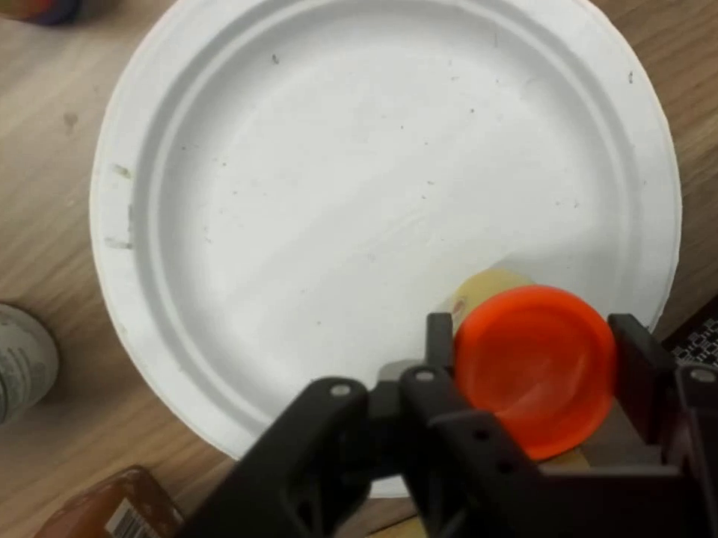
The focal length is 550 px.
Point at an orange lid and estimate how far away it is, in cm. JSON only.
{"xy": [534, 344], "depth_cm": 15.4}
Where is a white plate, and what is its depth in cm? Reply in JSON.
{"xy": [360, 148], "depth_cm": 21.4}
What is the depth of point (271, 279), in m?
0.22
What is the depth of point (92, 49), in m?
0.20
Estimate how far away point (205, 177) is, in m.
0.21
